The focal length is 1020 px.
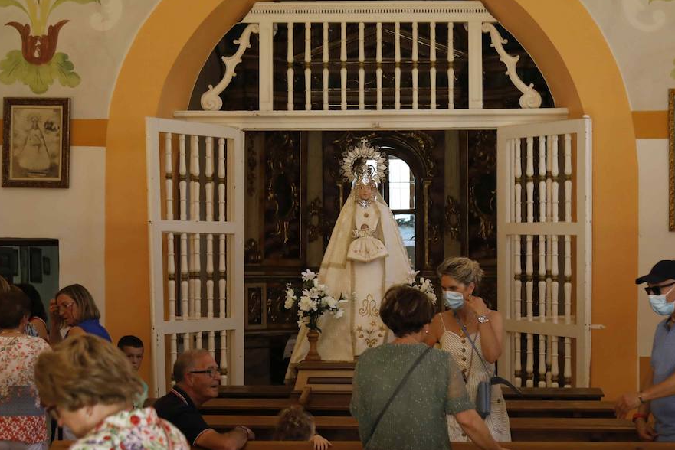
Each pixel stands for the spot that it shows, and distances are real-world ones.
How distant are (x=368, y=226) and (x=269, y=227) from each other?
532cm

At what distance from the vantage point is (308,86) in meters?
9.16

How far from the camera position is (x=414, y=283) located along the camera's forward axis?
31.1 ft

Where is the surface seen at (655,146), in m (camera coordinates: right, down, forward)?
(2.65, -0.65, 8.54)

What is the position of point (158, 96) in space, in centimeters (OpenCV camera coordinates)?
(-152, -110, 863)

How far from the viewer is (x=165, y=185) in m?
8.49

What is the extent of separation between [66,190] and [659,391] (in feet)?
17.8

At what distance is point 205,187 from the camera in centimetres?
888

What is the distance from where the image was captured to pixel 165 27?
28.4 feet

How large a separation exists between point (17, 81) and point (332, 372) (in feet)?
11.9

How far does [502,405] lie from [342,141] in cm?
956

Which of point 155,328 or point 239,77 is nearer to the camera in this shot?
point 155,328

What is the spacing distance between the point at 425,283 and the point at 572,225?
4.76ft

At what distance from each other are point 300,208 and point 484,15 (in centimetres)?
596

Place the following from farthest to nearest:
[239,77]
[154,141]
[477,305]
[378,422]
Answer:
[239,77] > [154,141] > [477,305] > [378,422]

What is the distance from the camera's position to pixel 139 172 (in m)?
8.62

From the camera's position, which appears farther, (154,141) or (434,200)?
(434,200)

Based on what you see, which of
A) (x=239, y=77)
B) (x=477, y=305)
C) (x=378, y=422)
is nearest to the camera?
(x=378, y=422)

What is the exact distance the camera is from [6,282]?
582cm

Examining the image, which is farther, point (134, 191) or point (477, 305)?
point (134, 191)

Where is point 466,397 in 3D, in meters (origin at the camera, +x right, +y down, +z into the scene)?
(0.52, 0.69, 4.07)

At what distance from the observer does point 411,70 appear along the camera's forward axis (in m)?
14.0

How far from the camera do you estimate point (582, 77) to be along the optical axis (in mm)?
8601
